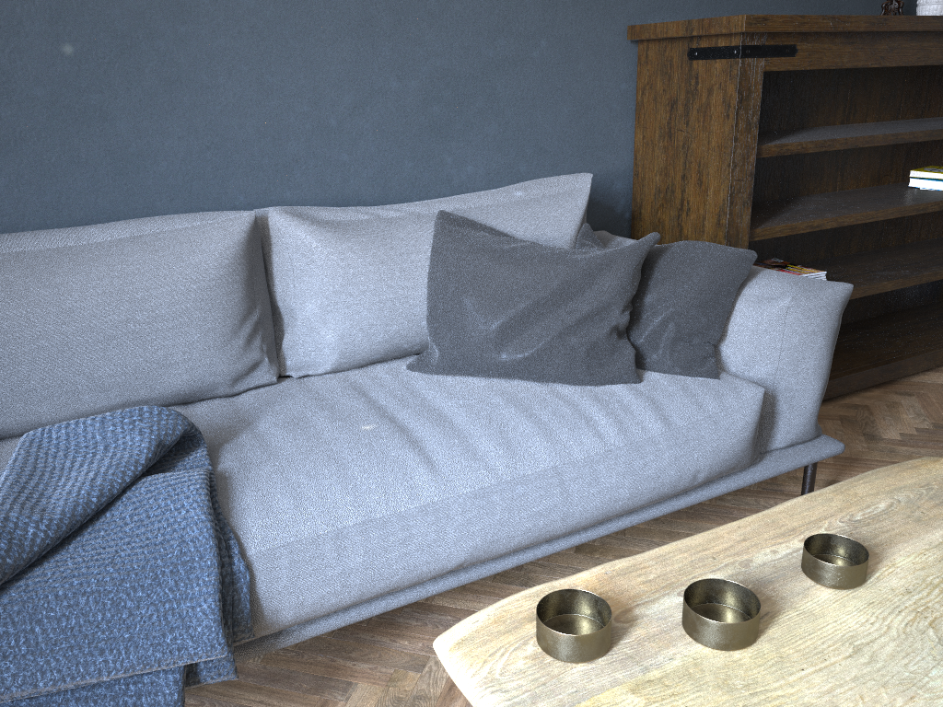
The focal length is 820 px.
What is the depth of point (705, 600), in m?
0.78
